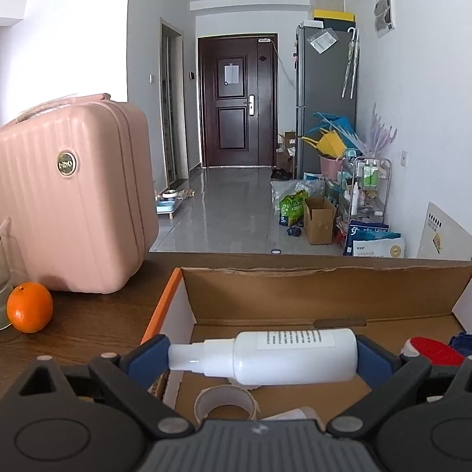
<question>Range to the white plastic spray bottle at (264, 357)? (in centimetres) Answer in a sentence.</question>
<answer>Seen from the camera, the white plastic spray bottle at (264, 357) lies at a depth of 12.4 cm.</answer>
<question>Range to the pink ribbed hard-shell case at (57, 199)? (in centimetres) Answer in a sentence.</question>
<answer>Seen from the camera, the pink ribbed hard-shell case at (57, 199) lies at a depth of 26.7 cm.</answer>
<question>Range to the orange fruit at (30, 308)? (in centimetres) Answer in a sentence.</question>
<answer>Seen from the camera, the orange fruit at (30, 308) lies at a depth of 26.2 cm.</answer>
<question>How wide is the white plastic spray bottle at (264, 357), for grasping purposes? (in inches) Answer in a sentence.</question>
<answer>The white plastic spray bottle at (264, 357) is approximately 1.0 in in width.</answer>
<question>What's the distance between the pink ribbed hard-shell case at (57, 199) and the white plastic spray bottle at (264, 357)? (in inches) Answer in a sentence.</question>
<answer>distance from the pink ribbed hard-shell case at (57, 199) to the white plastic spray bottle at (264, 357) is roughly 11.4 in</answer>
